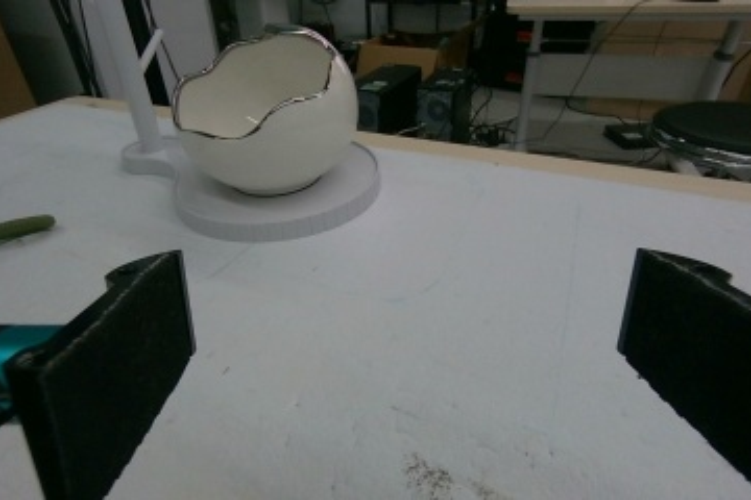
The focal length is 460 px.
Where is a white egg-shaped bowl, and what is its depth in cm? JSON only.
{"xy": [232, 107], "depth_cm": 36.9}
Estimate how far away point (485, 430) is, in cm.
18.9
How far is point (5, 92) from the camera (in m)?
1.661
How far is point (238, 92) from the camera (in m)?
0.371
